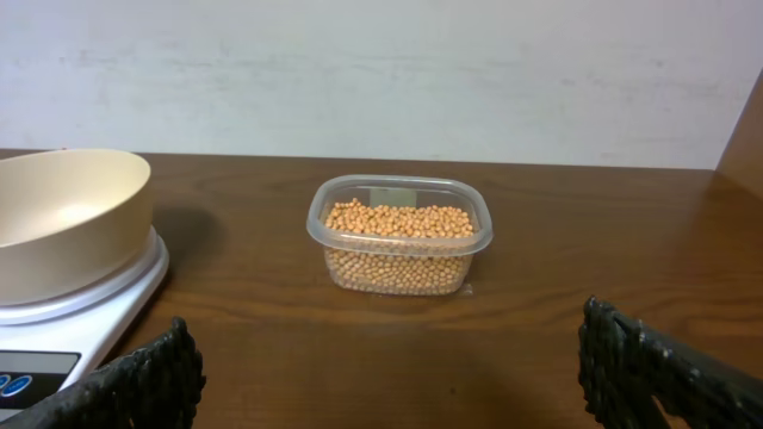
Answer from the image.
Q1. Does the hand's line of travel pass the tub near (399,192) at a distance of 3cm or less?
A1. nope

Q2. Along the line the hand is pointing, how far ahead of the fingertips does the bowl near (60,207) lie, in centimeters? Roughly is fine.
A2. I'd say 26cm.

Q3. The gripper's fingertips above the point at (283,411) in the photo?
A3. Yep.

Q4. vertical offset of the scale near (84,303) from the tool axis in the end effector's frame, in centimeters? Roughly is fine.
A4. Move the gripper 11cm down.

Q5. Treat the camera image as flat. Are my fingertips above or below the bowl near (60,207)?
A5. The fingertips appear below the bowl near (60,207) in the camera image.

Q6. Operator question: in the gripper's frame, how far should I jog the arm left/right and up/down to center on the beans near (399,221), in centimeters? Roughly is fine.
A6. Go 2cm to the right and 9cm down.

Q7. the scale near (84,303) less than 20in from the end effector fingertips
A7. yep

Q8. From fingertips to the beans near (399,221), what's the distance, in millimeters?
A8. About 272mm from the beans near (399,221).

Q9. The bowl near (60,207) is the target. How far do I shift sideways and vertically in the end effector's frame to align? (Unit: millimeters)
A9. It's 305mm to the left and 77mm down.

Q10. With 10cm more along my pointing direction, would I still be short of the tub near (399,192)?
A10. yep

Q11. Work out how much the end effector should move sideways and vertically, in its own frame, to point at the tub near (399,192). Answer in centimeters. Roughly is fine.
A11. Move 2cm to the right and 8cm down.

